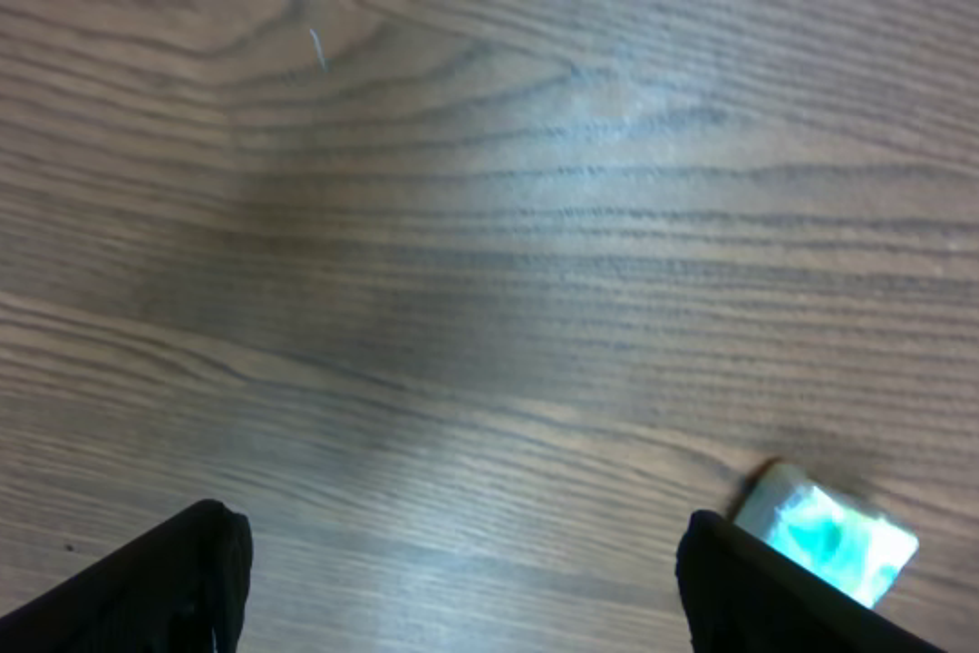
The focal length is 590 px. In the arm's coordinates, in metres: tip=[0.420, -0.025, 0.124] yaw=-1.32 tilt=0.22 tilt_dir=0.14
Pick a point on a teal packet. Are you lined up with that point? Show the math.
Teal packet: at (820, 526)
Going straight down, the gripper lands at: (447, 336)
Gap right in the picture ≈ 0.139 m
Gap up in the picture ≈ -0.067 m
Picture right, in the arm's axes = (cos(yaw), sin(yaw)) = (cos(-1.32), sin(-1.32)) = (0.248, -0.969)
Picture up, in the arm's axes = (-sin(yaw), cos(yaw)) = (0.969, 0.248)
Move = gap right · picture right + gap up · picture up = 0.139 · (0.248, -0.969) + (-0.067) · (0.969, 0.248) = (-0.030, -0.151) m
New position = tip + move = (0.420, -0.025) + (-0.030, -0.151) = (0.390, -0.176) m
Distance to move = √((-0.030)² + (-0.151)²) = 0.154 m
Lined up (within 0.02 m)? 0.154 ≥ 0.02, so no
